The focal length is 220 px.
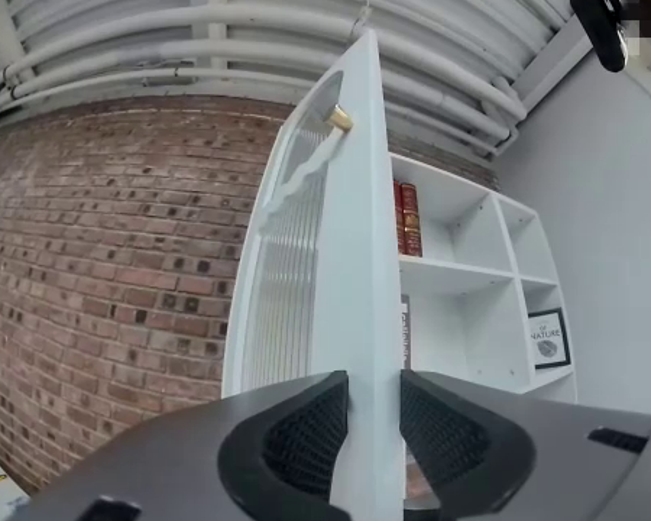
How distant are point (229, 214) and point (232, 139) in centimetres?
40.2

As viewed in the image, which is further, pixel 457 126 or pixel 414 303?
pixel 457 126

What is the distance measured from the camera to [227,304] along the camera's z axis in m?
0.638

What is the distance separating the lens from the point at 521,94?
810mm

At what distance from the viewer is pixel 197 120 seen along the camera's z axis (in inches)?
35.96

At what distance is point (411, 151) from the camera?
1.066 m

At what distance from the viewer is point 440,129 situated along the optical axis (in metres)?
1.026

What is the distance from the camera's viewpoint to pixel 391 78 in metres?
0.809

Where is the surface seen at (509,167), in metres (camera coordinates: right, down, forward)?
(1.196, -0.648, 1.064)

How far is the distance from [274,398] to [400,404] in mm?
66

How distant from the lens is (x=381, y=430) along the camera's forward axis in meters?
0.095

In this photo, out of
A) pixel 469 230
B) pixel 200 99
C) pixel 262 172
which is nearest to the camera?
pixel 469 230

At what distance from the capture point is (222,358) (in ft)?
1.902

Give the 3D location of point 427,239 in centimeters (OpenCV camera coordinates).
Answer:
(38.2, -8.2, 76.0)

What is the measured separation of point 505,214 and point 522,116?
0.724 meters

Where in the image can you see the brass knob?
[340, 117]

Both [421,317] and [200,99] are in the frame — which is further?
[200,99]

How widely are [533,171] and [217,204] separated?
1.642 metres
